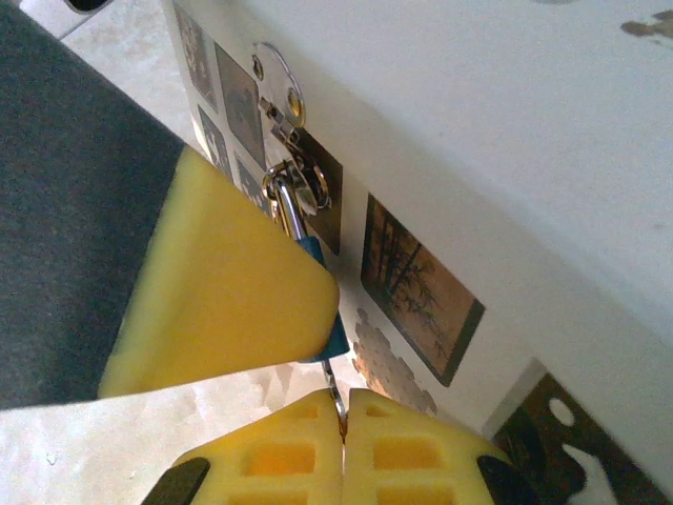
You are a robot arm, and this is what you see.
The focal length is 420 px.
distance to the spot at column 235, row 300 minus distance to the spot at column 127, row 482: -11.8 cm.
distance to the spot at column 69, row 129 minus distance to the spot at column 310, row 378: -12.9 cm.
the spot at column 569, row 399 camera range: 4.5 cm.
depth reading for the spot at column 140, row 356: 5.3 cm.
